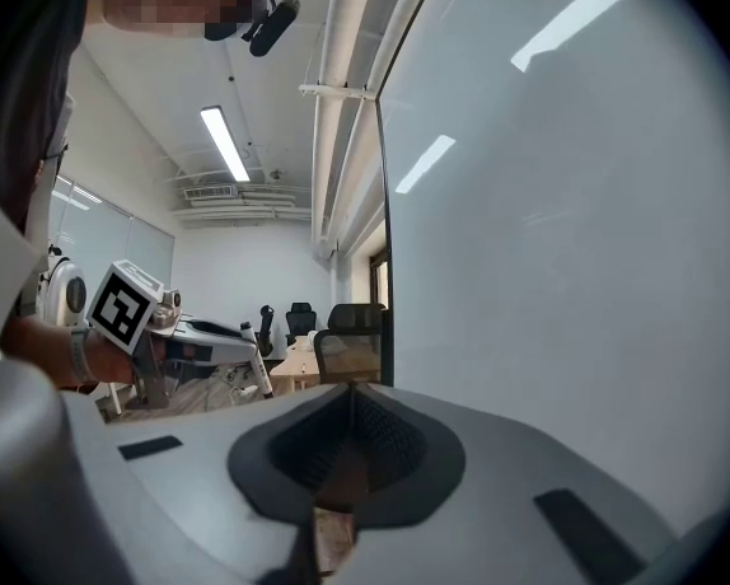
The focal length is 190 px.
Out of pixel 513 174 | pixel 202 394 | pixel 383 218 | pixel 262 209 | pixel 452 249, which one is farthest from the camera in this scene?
pixel 262 209

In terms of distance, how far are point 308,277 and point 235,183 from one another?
201.9 cm

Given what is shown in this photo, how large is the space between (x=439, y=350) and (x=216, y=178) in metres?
3.704

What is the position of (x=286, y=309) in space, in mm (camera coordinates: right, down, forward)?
(-1382, 305, 3232)

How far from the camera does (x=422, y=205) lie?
0.260 m

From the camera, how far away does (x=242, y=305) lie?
3060 mm

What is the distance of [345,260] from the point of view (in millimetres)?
2924

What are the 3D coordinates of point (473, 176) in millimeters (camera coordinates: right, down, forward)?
(111, -118, 164)

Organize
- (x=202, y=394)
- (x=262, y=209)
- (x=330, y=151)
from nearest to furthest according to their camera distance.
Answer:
(x=330, y=151) < (x=202, y=394) < (x=262, y=209)

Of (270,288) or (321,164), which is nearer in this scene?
(321,164)

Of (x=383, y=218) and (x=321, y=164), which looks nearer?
(x=321, y=164)

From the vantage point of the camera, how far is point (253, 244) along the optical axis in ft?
10.418

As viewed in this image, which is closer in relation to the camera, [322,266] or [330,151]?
[330,151]

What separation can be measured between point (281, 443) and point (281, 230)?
3780mm

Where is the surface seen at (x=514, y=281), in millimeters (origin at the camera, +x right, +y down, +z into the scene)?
(121, -9, 135)

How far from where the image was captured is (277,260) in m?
3.260

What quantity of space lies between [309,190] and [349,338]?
2.760 meters

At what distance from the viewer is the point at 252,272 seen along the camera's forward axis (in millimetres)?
3141

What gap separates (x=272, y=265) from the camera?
3.234m

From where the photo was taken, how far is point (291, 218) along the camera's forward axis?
10.248 feet

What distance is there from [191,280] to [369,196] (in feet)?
11.850

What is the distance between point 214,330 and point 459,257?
1.019 feet

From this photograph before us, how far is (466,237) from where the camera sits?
18.6cm
